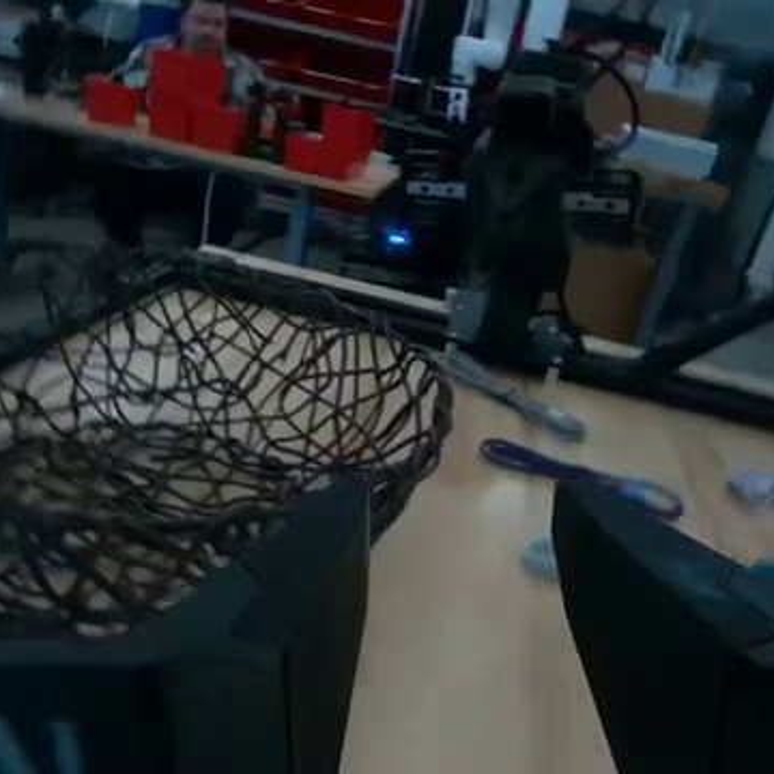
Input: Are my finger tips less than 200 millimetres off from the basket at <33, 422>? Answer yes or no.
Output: no
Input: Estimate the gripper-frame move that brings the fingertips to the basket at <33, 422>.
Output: 257 millimetres to the left, then 117 millimetres down, then 321 millimetres forward
